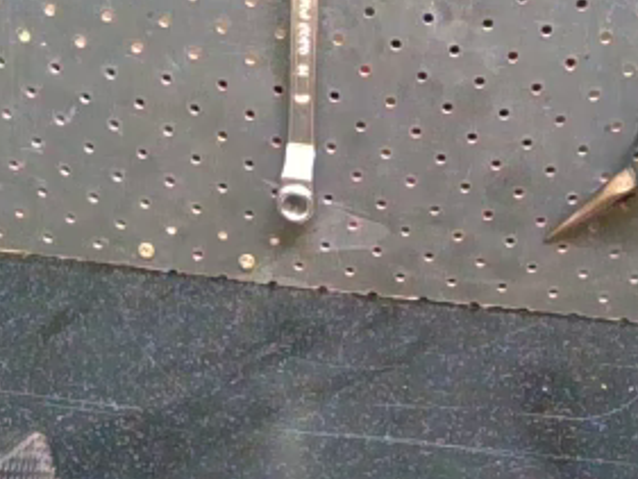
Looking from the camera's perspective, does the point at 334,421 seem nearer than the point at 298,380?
Yes

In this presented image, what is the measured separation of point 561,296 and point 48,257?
0.268 m

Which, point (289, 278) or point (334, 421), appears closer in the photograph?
point (334, 421)

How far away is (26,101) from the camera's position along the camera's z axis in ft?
1.183

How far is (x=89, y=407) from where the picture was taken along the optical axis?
12.54 inches

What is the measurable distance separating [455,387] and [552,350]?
5.8 centimetres

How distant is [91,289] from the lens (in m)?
0.384

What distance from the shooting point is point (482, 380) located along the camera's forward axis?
0.336 metres

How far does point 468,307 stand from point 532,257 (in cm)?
4.3

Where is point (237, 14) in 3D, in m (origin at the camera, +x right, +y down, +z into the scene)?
(-0.035, -0.099, 0.325)

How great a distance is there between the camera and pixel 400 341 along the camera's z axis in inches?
14.02

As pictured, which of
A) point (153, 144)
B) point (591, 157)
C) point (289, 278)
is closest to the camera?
point (591, 157)

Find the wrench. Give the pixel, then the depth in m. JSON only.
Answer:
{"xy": [300, 19], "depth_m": 0.315}

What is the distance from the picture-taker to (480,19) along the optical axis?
30.9 centimetres

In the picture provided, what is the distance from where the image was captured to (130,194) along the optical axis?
0.377m

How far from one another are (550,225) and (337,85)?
0.124 metres

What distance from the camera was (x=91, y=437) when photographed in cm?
30.6

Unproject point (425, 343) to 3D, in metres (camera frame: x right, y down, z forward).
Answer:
(0.052, 0.050, 0.355)
